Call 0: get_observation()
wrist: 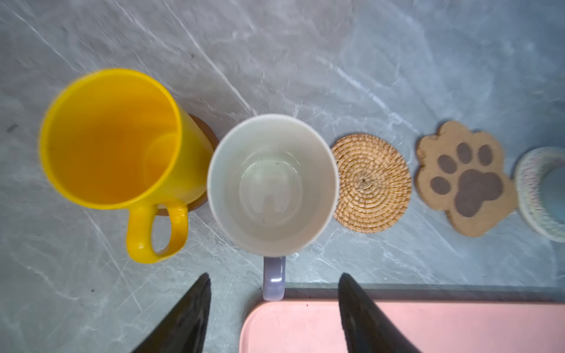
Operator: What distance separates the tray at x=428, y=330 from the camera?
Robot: Roughly 21 cm
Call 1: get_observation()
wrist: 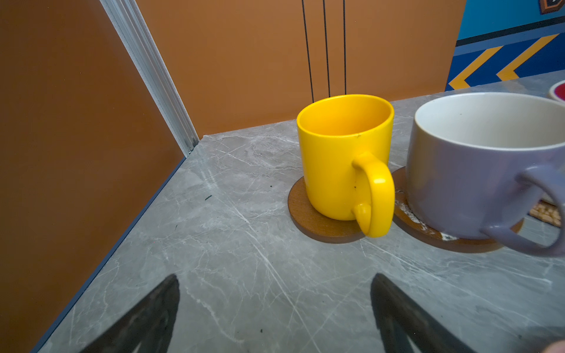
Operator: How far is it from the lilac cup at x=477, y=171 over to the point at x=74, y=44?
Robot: Roughly 51 cm
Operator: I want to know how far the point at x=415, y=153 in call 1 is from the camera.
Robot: Roughly 17 cm
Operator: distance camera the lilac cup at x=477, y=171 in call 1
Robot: Roughly 13 cm
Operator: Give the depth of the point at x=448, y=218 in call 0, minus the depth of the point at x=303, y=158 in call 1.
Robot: 4 cm
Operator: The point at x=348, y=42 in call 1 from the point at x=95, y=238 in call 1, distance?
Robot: Roughly 55 cm
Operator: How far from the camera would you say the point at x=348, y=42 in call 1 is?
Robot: Roughly 40 cm
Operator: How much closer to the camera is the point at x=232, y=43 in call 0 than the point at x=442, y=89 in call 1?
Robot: 17 cm
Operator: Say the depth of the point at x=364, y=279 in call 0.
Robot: Roughly 22 cm
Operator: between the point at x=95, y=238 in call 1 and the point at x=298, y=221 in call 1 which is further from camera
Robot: The point at x=95, y=238 in call 1
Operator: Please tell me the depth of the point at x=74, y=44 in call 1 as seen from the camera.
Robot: Roughly 31 cm
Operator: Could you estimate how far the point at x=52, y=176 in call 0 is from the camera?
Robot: Roughly 11 cm
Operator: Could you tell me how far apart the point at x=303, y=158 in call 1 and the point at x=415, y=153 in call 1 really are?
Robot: Roughly 9 cm
